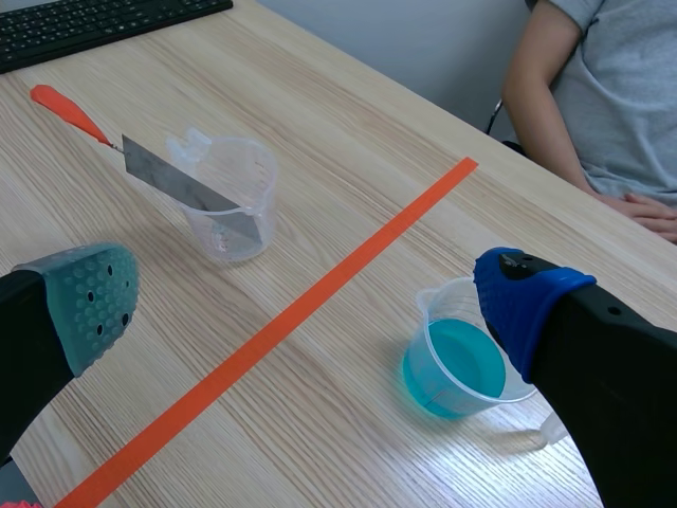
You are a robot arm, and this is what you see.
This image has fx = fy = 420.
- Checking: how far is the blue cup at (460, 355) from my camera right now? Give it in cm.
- 34.7cm
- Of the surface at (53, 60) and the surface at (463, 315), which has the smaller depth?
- The surface at (463, 315)
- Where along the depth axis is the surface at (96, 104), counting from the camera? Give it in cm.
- 51.3cm
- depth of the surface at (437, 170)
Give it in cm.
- 51.2cm
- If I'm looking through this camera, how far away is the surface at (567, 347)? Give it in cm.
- 8.2cm
